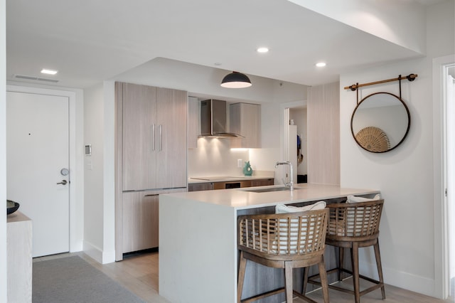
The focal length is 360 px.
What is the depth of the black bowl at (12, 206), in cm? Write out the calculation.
Edge pixels: (8, 199), (8, 215)
Real span ≈ 10.1 cm
Span in pixels = 215 - 199 = 16 px
Depth = focal length * real span / span in pixels = 360 * 10.1 / 16 = 227.2 cm
